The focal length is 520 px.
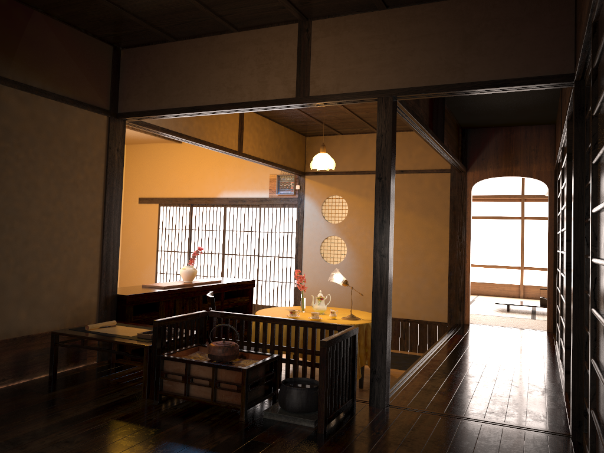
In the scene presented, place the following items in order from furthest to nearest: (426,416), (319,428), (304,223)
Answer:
(304,223) → (426,416) → (319,428)

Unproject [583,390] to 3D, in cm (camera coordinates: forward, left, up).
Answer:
(283, -153, -97)

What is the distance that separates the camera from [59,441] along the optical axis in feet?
8.58

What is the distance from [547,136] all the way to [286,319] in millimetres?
4695

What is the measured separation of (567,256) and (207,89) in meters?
2.97

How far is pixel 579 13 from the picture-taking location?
278cm

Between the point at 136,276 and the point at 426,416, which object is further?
the point at 136,276

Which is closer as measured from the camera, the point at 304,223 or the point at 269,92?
the point at 269,92

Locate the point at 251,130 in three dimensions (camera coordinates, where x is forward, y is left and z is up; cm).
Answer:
(645, 62, 100)

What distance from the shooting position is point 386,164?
3402 mm

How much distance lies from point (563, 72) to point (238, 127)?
12.7ft

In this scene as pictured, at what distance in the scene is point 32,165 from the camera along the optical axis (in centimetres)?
367

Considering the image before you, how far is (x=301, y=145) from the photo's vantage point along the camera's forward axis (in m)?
7.79

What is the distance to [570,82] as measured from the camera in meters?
2.99

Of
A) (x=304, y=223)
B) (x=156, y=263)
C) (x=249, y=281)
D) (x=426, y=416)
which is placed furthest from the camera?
(x=156, y=263)

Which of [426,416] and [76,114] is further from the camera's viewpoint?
[76,114]

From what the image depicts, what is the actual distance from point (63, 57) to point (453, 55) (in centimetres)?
280

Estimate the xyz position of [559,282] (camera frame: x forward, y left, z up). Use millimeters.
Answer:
(5424, -2671, -735)

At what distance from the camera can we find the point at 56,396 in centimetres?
333

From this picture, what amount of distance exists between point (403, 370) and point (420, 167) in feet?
8.99

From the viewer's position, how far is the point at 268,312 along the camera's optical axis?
5.57 m

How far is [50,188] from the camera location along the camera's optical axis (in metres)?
3.81

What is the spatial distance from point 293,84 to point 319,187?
13.6 ft
